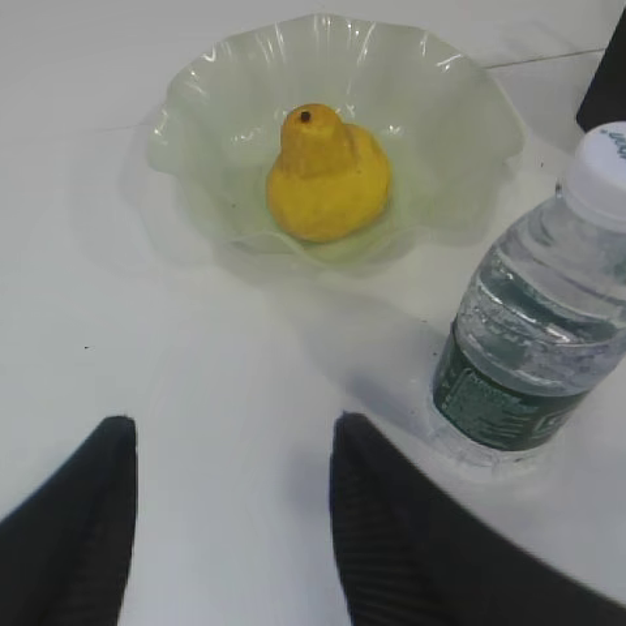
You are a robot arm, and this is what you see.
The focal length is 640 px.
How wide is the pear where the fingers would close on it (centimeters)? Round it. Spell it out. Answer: seven centimetres
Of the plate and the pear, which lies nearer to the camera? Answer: the pear
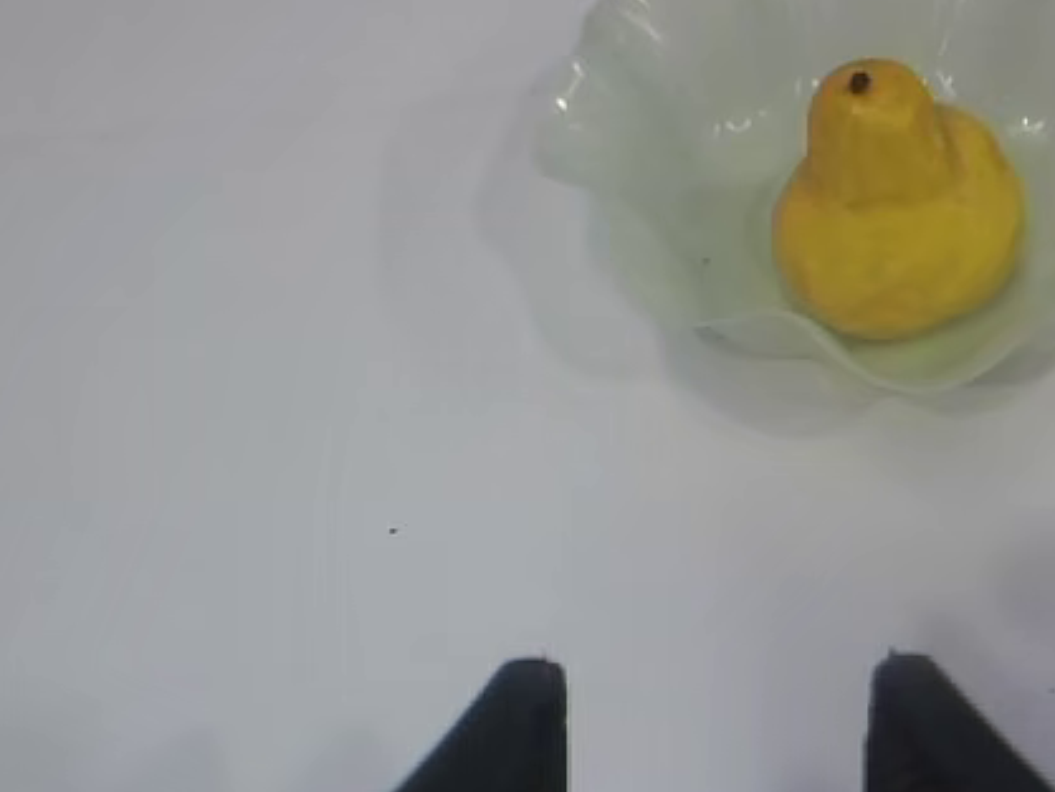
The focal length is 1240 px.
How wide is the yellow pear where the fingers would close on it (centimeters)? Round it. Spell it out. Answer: seven centimetres
